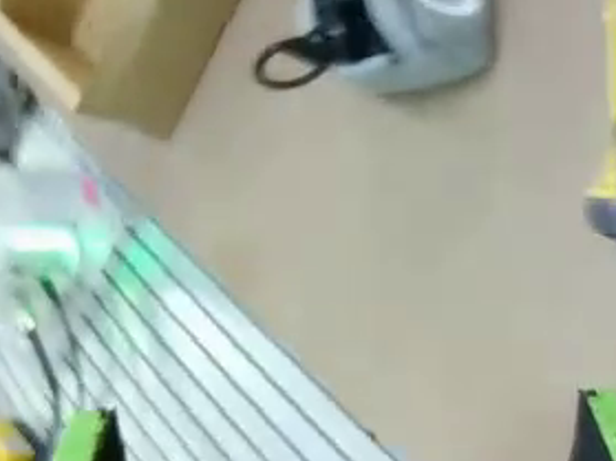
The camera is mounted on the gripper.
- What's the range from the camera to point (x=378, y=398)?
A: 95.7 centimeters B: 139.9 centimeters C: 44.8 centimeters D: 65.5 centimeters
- C
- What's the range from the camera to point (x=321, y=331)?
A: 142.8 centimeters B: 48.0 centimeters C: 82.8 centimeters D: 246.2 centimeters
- B
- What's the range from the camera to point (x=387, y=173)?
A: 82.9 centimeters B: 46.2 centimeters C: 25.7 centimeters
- B
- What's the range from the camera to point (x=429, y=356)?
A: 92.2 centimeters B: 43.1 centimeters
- B
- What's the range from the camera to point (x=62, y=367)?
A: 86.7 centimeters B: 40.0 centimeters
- A
